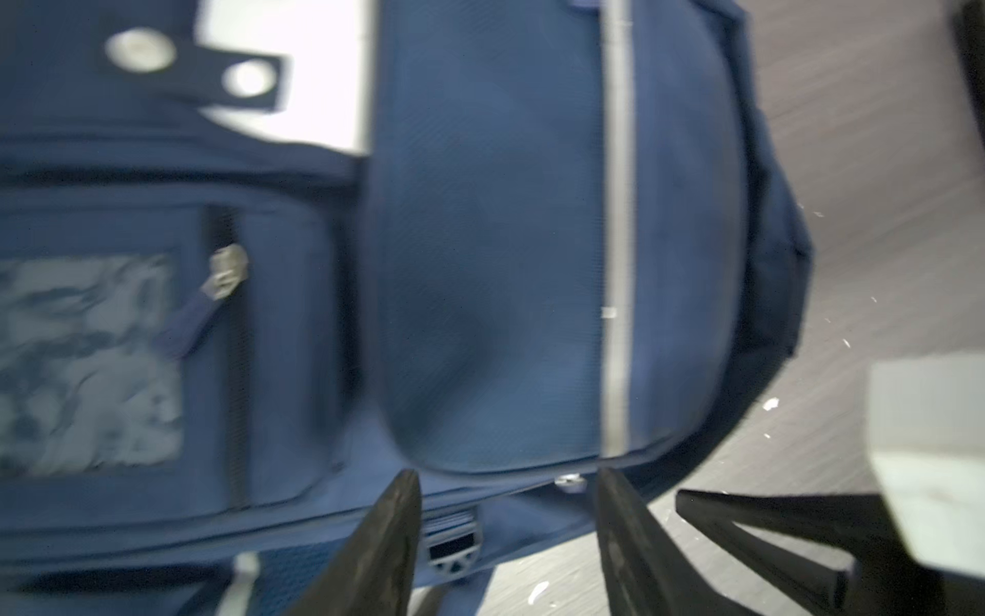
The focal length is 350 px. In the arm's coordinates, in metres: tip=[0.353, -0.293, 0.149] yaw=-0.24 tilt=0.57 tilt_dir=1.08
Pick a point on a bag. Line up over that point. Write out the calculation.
Bag: pixel (490, 309)
Spot straight below the gripper: (479, 439)
Error right in the image: about 0.004 m
Error up in the image: about 0.050 m
Image right, in the arm's axes = (cos(yaw), sin(yaw)) = (cos(-0.24), sin(-0.24)) = (0.971, -0.238)
Image up, in the arm's axes = (-sin(yaw), cos(yaw)) = (0.238, 0.971)
Move = error right * image right + error up * image up = 0.004 * (0.971, -0.238) + 0.050 * (0.238, 0.971) = (0.016, 0.048) m
New position = tip + move = (0.353, -0.293) + (0.016, 0.048) = (0.369, -0.245) m
Distance to move = sqrt(0.016^2 + 0.048^2) = 0.051 m
Lined up before the move (within 0.02 m)? 0.051 >= 0.02, so no
